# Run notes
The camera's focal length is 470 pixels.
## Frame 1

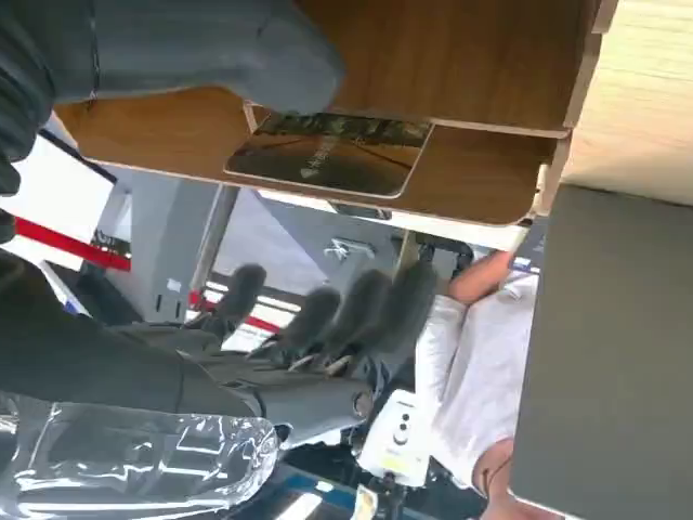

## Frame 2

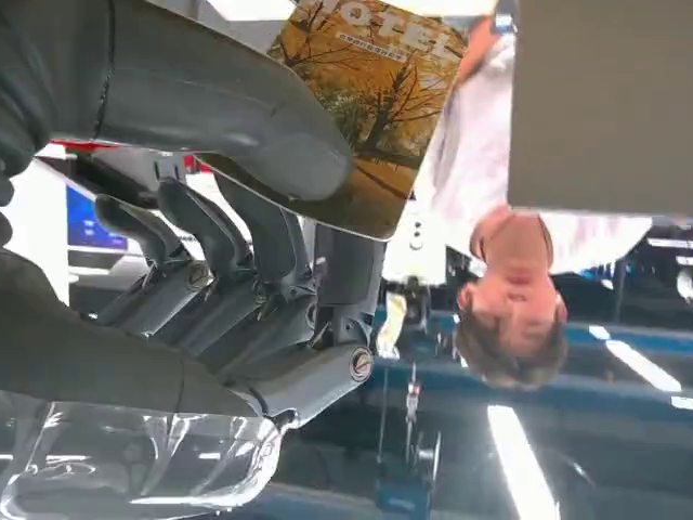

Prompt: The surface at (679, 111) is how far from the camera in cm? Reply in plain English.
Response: Looking through the camera, the surface at (679, 111) is about 32.1 cm away.

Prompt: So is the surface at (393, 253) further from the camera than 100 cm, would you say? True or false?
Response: True

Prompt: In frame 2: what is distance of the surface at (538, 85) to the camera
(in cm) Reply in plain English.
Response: Seen from the camera, the surface at (538, 85) lies at a depth of 33.8 cm.

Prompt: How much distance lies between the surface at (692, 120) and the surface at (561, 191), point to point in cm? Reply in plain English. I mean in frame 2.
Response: Measured point to point, the surface at (692, 120) and the surface at (561, 191) are 9.9 cm apart.

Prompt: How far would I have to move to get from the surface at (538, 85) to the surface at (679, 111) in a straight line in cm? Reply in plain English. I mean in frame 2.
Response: The 3D distance between the surface at (538, 85) and the surface at (679, 111) comes to 9.2 cm.

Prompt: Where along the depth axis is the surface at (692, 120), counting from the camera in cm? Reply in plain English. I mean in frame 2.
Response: The surface at (692, 120) appears at a camera distance of 31.8 cm.

